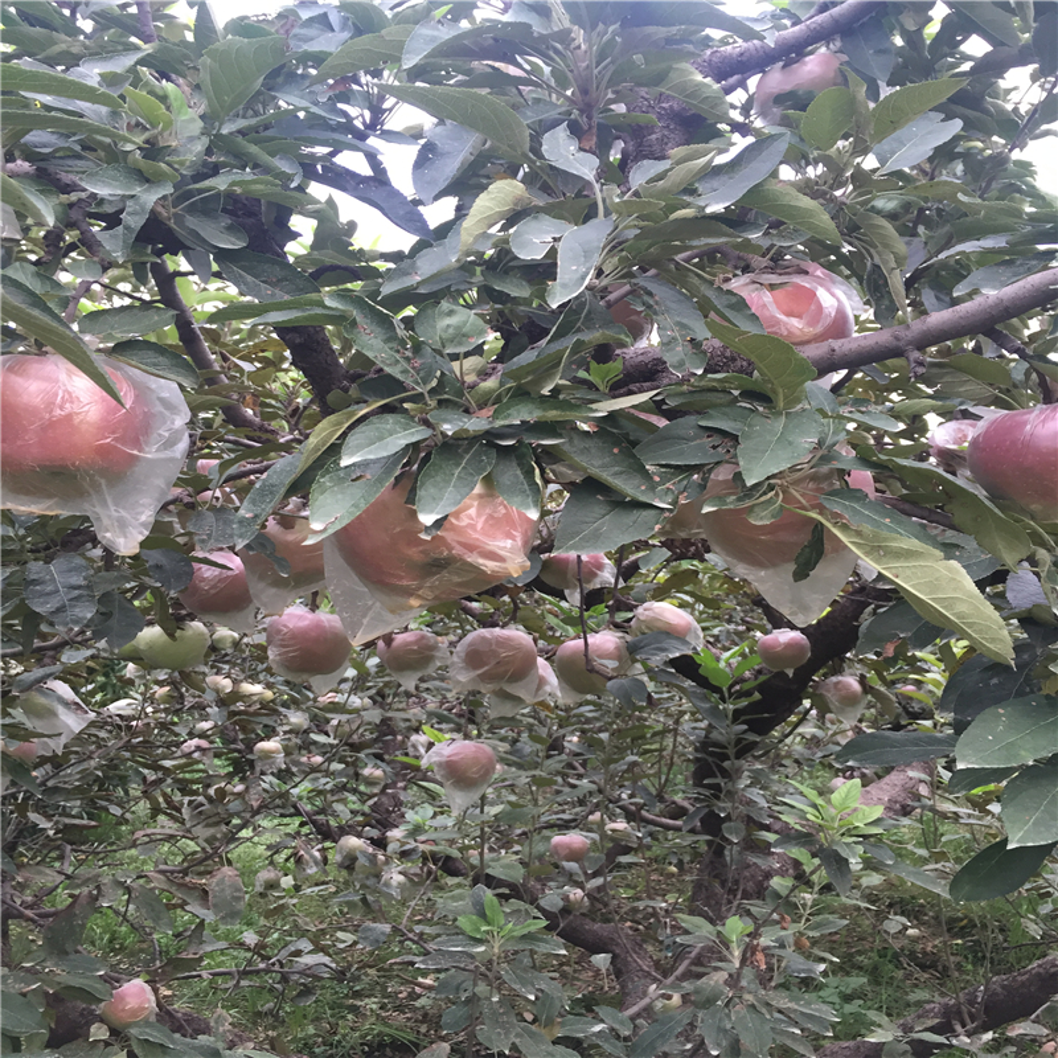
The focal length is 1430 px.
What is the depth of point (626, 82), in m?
0.91
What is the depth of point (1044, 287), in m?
0.77
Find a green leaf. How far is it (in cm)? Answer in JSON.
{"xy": [931, 586], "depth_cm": 69.3}
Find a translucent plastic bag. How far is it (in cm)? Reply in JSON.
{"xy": [419, 562], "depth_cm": 78.2}
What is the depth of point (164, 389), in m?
0.82
